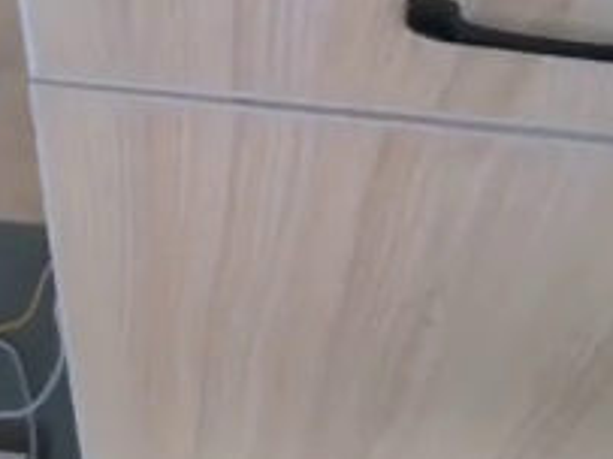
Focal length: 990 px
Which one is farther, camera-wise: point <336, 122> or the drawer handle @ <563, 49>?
point <336, 122>
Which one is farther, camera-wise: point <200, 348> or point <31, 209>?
point <31, 209>
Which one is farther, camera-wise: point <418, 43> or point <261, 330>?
point <261, 330>
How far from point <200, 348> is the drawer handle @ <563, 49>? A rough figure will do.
31 cm
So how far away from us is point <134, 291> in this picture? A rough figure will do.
56 cm
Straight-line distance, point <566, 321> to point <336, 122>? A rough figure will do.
19 cm
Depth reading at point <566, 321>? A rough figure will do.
55 cm
